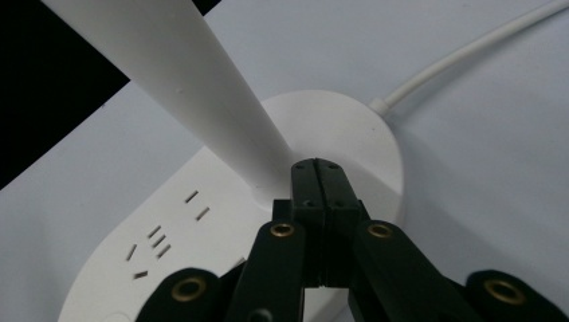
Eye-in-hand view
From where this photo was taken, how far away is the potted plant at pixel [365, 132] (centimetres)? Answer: No potted plant in view
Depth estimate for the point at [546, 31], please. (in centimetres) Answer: About 15.1 centimeters
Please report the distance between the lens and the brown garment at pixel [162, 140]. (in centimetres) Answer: Not found
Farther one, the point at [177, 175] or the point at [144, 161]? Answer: The point at [144, 161]
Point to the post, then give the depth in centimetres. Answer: [201, 86], 7.0 centimeters
